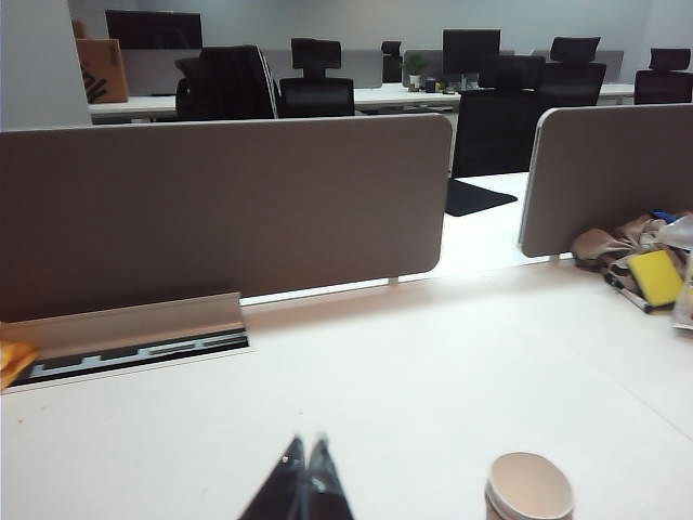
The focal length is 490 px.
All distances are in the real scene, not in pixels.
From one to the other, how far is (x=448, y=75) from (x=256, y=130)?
390.2 cm

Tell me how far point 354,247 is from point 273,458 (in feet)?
1.482

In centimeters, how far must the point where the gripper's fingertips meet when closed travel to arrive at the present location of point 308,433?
58.2

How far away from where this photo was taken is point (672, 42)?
4.344m

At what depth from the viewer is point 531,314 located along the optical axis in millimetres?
929

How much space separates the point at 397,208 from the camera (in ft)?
3.115

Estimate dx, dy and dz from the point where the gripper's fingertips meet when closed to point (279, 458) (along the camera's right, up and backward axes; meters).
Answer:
(-0.084, -0.205, -0.511)

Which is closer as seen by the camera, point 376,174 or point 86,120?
point 376,174

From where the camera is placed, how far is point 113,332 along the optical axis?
82.9cm

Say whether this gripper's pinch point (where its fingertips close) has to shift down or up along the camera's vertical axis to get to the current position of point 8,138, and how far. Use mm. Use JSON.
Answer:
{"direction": "up", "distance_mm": 210}

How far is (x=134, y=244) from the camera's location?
80.7 centimetres

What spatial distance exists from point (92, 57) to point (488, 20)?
3.282m

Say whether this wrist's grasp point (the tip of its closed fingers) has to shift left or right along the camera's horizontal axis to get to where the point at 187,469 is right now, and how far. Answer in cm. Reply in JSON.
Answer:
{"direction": "left", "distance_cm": 19.1}

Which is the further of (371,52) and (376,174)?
(371,52)

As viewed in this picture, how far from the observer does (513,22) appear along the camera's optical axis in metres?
4.474

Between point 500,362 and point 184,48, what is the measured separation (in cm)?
410.4

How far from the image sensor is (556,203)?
106.4 centimetres

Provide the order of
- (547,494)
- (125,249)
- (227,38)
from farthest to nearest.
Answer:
(227,38) > (125,249) > (547,494)

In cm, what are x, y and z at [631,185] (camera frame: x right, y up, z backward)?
(60.4, 16.6, -108.2)

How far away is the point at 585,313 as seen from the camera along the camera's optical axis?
0.937 meters

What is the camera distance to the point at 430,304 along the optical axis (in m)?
0.959

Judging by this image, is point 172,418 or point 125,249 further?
point 125,249

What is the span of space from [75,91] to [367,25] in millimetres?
2792

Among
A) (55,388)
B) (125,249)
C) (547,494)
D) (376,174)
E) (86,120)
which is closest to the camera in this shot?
(547,494)

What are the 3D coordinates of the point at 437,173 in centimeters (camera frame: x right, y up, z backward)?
(15.8, 16.9, -94.7)

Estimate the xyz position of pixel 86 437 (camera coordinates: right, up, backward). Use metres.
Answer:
(-0.347, -0.226, -0.635)

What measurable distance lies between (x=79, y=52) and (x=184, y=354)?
3507mm
